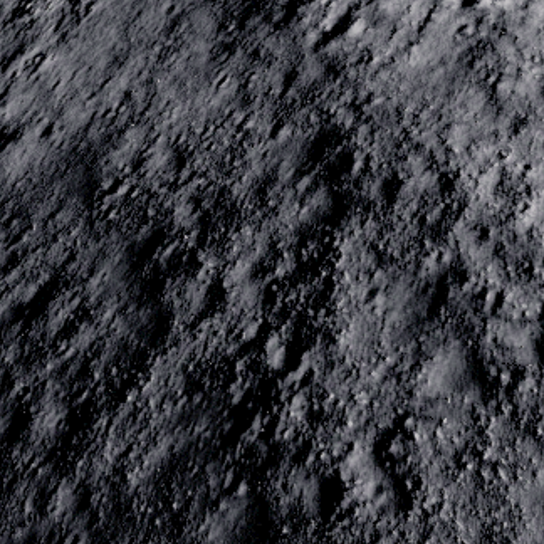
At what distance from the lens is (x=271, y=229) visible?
425 inches

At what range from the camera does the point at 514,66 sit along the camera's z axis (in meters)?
11.6

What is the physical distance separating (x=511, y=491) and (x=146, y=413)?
6.02 m

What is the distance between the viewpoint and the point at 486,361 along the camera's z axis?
8.57m

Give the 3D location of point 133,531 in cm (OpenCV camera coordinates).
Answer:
(-214, 407, 877)

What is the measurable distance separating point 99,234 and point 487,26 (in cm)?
1020

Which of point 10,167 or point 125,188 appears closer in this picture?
point 125,188

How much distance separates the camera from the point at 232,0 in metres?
14.6

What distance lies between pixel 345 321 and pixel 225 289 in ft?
7.90

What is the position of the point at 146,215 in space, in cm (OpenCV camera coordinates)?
(-261, -121, 1165)

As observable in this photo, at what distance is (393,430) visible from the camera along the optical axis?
27.6ft

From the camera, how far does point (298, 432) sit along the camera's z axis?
28.8ft

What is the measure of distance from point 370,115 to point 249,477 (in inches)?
306

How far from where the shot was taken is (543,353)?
8.42 m

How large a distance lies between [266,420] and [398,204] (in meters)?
4.81

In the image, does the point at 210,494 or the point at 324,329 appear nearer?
the point at 210,494

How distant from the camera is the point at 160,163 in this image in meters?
12.3

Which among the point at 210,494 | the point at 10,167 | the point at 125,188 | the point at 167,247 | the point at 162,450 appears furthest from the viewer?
the point at 10,167

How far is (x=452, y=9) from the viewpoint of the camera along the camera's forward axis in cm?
1289

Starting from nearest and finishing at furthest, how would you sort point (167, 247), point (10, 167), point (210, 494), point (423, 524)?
point (423, 524), point (210, 494), point (167, 247), point (10, 167)

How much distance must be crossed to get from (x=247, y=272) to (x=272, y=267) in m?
0.50

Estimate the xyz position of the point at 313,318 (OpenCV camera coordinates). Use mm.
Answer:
(773, 825, 9681)

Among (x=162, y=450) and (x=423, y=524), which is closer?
(x=423, y=524)
